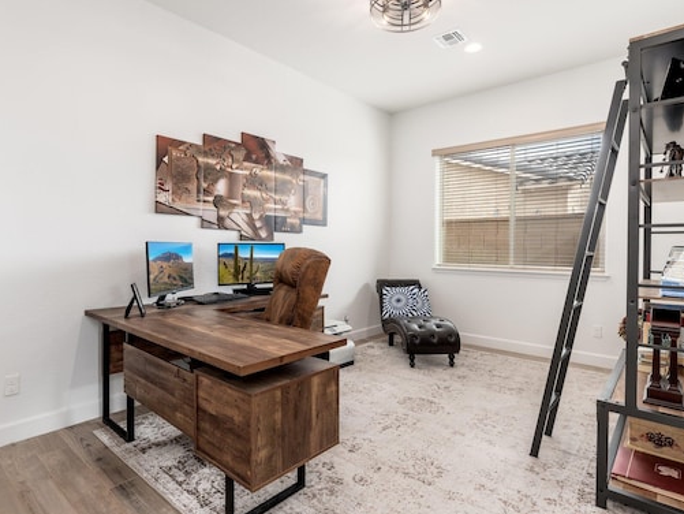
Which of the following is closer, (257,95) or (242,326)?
(242,326)

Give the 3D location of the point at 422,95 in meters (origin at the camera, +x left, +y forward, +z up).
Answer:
(-0.94, 4.74, 1.91)

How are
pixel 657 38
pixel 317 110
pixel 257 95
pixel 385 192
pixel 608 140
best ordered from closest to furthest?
1. pixel 657 38
2. pixel 608 140
3. pixel 257 95
4. pixel 317 110
5. pixel 385 192

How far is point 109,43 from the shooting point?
2656 millimetres

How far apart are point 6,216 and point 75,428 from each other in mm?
1369

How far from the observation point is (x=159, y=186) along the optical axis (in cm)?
294

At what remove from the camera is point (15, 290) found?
2.30 meters

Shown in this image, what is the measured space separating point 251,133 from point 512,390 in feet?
10.3

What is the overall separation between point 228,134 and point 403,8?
5.57 feet

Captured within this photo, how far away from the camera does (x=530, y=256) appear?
4.51 metres

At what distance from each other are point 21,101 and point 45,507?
7.15ft

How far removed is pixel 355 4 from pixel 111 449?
3.33 m

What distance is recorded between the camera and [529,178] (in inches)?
177

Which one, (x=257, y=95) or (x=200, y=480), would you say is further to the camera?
(x=257, y=95)

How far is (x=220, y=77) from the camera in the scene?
337 centimetres

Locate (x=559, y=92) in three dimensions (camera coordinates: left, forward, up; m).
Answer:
(-2.19, 4.17, 1.68)

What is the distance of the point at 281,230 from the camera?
13.1ft

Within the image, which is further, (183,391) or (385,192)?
(385,192)

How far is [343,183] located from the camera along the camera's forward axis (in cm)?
474

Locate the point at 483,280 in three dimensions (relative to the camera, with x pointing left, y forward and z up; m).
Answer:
(-1.62, 4.73, -0.27)

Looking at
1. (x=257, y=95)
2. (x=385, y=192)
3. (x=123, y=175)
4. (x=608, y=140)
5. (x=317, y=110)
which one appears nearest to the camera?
(x=608, y=140)

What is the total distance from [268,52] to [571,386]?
3961mm

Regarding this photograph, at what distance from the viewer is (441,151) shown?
16.3 ft
